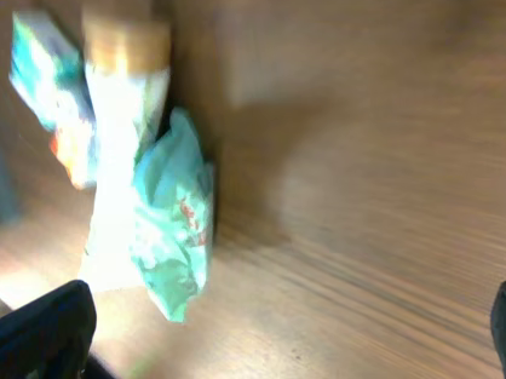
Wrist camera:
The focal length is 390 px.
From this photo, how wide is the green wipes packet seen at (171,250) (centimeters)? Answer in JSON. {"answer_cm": 4.6}
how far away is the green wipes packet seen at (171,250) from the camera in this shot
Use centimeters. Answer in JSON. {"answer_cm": 24.4}
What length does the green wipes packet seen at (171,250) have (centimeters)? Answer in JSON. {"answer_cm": 13.6}
